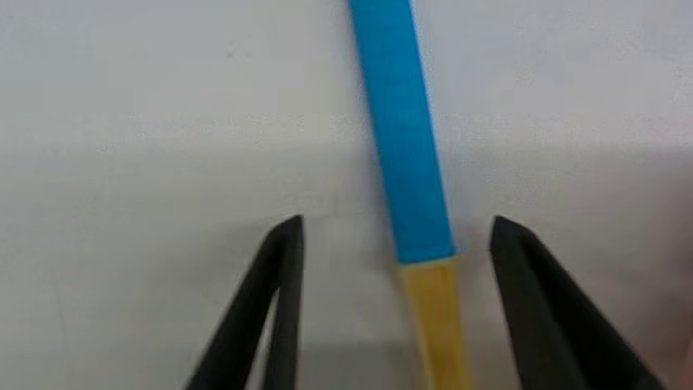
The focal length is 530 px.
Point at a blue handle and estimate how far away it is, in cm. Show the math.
Location: (379, 4)
Opposite edges: (370, 112), (427, 101)
Apparent size = √((427 − 370)² + (112 − 101)²) = 58 px
True size ≈ 1.4 cm
Depth = focal length × true size / apparent size = 530 × 1.4 / 58 = 12.8 cm
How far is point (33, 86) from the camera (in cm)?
12.6
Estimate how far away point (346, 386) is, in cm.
14.6
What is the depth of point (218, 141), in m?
0.132
